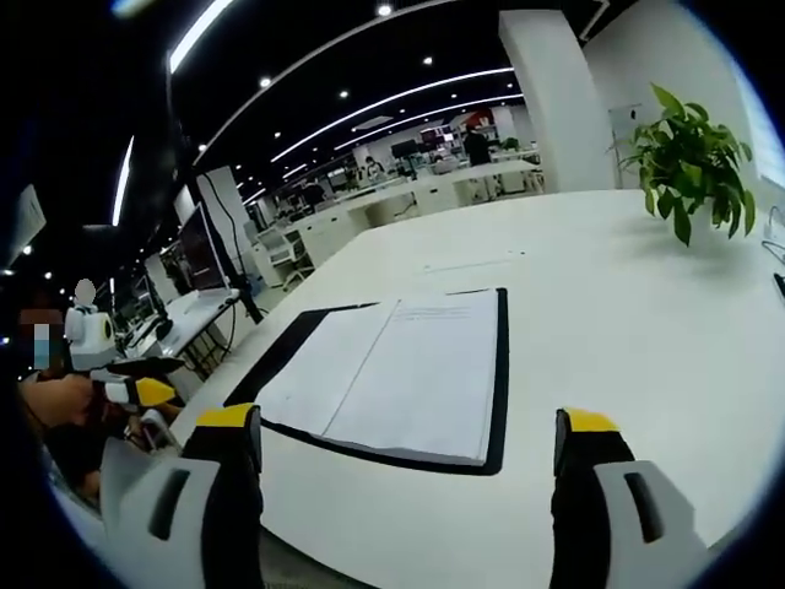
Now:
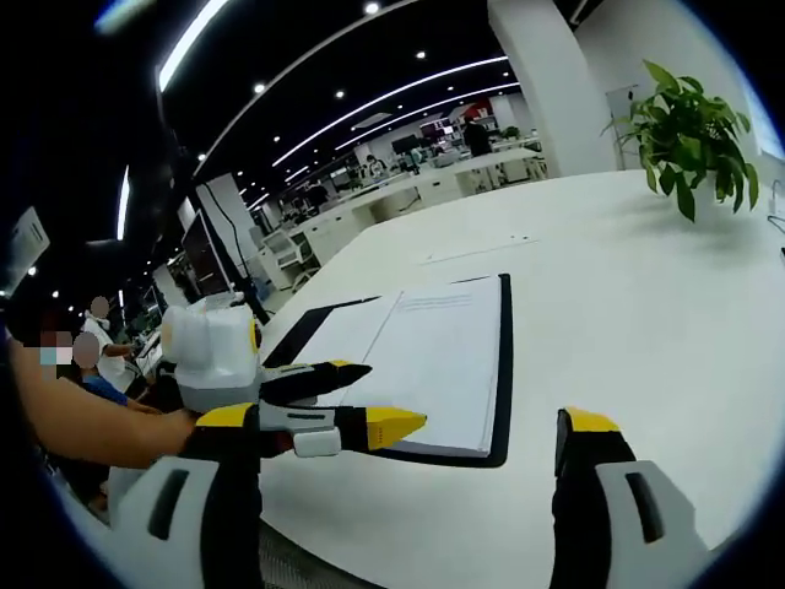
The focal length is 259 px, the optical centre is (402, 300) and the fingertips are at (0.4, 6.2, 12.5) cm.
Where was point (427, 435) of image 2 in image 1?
[424, 443]
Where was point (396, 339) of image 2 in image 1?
[394, 347]
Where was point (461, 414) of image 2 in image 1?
[458, 423]
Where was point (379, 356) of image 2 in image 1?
[376, 363]
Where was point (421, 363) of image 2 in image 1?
[418, 373]
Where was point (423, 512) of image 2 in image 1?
[419, 517]
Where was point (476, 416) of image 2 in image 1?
[473, 426]
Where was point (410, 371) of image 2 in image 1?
[407, 379]
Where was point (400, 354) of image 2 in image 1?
[397, 362]
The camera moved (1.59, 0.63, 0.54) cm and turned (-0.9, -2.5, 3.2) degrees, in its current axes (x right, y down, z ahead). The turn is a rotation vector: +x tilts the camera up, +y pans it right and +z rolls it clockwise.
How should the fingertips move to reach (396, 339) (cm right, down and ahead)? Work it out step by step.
Match in image 1: (394, 347)
Lens distortion: too large to triangulate
Depth: about 37.2 cm
Right of the camera = (x - centre x) * depth / focal length = (396 - 402) * 37.2 / 259 = -0.9 cm
Down from the camera = (y - centre y) * depth / focal length = (339 - 300) * 37.2 / 259 = 5.6 cm
From the fingertips = (right, down, depth) - fingertips = (-0.9, 5.6, 37.2) - (0.4, 6.2, 12.5) = (-1.3, -0.6, 24.7) cm
Would closing now pinch that exact spot? no
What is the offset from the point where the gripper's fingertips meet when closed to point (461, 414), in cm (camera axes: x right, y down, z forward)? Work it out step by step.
Match in image 1: (458, 423)
Lens distortion: too large to triangulate
Depth: about 22.6 cm
Right of the camera: about 5.6 cm
Down from the camera: about 10.9 cm
From the fingertips = (right, down, depth) - fingertips = (5.6, 10.9, 22.6) - (0.4, 6.2, 12.5) = (5.2, 4.7, 10.1) cm
Would closing now pinch that exact spot? no
